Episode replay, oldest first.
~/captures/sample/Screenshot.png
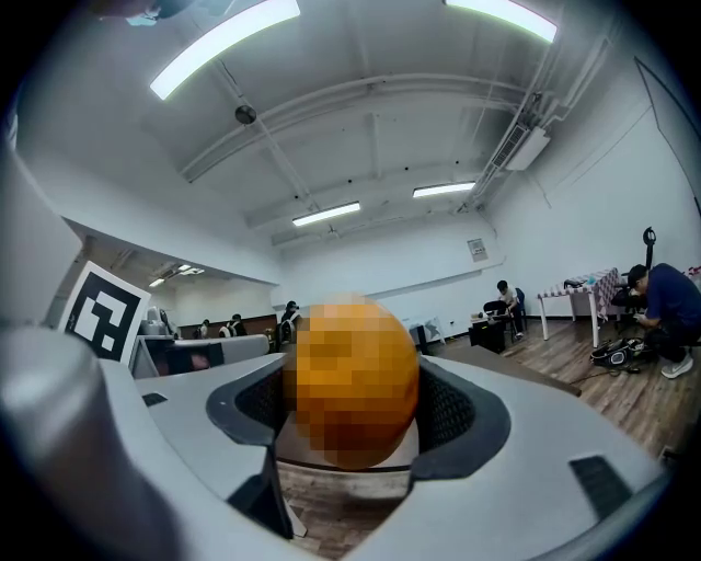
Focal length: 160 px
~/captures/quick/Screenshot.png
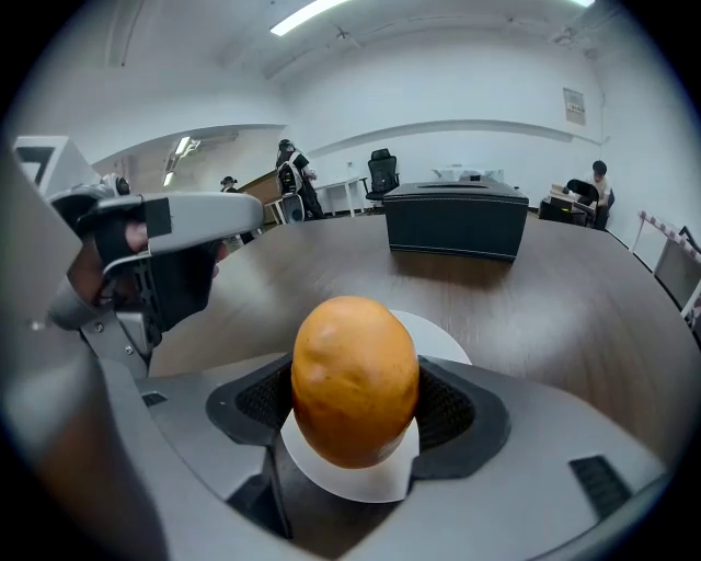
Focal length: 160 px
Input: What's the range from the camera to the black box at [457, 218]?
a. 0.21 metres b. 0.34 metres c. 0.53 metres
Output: a.
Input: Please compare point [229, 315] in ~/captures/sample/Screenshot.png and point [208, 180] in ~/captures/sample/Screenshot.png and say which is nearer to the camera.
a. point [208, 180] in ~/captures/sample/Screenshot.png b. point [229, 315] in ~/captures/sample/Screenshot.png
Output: a.
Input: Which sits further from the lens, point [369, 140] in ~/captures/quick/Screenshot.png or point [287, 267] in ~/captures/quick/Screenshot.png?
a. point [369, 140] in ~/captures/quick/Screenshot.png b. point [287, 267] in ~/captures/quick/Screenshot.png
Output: a.
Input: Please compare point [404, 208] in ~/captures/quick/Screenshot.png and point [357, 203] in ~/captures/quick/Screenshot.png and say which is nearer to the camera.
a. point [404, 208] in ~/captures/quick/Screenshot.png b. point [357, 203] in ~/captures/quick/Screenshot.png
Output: a.
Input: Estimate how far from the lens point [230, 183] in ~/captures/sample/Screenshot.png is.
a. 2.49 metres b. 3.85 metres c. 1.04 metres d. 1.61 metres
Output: a.
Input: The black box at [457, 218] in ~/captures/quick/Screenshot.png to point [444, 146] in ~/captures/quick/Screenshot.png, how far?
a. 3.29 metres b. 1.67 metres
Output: a.
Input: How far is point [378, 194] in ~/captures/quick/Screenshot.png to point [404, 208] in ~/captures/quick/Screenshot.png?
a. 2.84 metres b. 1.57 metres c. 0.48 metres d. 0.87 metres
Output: a.
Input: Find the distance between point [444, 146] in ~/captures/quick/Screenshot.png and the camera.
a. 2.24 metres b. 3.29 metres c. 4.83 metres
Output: a.
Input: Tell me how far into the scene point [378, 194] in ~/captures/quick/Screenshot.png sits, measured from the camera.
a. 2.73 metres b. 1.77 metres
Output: a.
